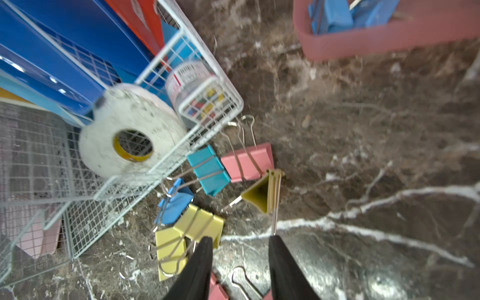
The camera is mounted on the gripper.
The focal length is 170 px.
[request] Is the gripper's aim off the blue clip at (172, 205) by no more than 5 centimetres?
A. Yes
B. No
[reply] B
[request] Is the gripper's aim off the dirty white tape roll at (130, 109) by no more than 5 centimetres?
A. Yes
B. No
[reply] B
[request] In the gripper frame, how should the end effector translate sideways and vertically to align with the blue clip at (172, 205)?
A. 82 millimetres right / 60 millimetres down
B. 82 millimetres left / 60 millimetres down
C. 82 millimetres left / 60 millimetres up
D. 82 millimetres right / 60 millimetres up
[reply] B
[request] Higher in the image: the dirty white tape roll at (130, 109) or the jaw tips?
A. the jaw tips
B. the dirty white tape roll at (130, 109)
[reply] B
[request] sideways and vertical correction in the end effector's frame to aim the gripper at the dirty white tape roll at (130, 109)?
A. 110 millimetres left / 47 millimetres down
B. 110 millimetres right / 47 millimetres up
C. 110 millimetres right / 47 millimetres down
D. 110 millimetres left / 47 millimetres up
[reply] D
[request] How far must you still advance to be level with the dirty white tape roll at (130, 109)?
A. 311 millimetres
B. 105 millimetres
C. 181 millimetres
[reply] B
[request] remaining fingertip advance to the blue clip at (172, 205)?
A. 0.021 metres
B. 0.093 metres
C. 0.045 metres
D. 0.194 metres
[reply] B
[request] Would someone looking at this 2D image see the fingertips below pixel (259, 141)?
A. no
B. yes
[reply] B
